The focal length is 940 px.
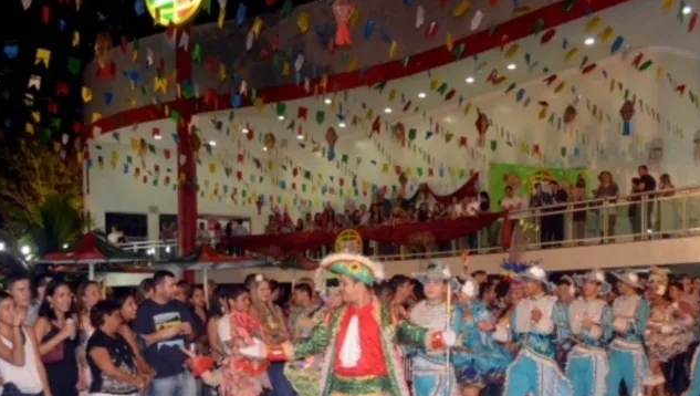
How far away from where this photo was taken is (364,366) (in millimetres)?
6430

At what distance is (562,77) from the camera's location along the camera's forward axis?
19715 mm

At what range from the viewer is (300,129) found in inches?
1001

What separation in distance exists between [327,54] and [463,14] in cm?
402

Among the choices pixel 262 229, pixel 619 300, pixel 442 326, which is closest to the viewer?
pixel 442 326

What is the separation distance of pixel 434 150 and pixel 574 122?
4.94 m

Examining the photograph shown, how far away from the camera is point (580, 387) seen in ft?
31.4

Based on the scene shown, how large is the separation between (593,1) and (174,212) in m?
17.8

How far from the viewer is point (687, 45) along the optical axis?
55.4ft

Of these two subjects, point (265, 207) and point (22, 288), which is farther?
point (265, 207)

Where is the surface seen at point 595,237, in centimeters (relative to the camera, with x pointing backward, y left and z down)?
(-1585, -411, 66)

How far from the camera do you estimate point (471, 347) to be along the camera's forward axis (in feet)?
29.8

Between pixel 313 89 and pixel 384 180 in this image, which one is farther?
pixel 384 180

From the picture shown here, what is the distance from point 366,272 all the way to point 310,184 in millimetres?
21100

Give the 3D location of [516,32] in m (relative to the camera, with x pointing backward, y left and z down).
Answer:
(-16.38, -2.89, -2.86)

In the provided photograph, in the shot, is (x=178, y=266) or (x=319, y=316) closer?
(x=319, y=316)

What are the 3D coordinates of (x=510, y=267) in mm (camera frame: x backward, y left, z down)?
(-9775, -1658, 715)

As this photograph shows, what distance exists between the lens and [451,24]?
1789cm

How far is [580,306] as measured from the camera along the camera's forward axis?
1000 centimetres

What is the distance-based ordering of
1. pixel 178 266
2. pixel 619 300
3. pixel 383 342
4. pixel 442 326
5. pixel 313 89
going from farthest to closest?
pixel 313 89 → pixel 178 266 → pixel 619 300 → pixel 442 326 → pixel 383 342

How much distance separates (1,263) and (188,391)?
10.2m

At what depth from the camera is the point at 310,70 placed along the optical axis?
20.9m

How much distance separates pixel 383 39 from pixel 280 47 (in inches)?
119
